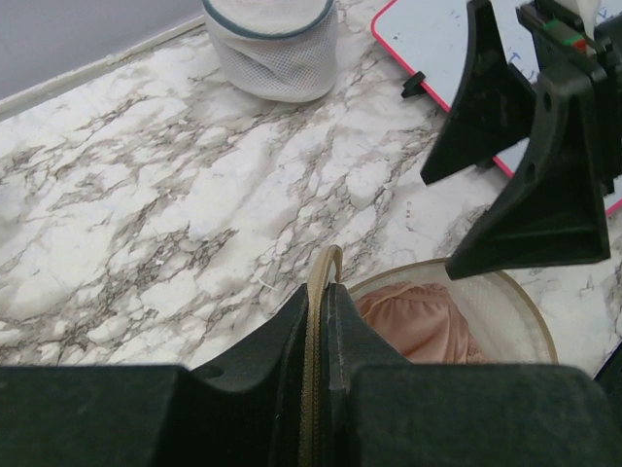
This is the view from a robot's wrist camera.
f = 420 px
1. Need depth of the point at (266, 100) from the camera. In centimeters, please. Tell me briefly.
The distance between the lens and the point at (266, 100) is 59.3 cm.
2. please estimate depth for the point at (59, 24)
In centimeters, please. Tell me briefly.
The distance from the camera to the point at (59, 24) is 57.8 cm.
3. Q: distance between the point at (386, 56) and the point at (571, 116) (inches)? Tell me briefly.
From the point at (386, 56) to the point at (571, 116) it is 21.1 in.
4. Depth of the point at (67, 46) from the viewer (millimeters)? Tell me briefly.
The point at (67, 46) lies at roughly 604 mm from the camera.
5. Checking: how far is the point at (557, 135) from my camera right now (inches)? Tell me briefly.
The estimated depth of the point at (557, 135) from the camera is 6.2 in.
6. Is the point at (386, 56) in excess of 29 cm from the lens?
yes
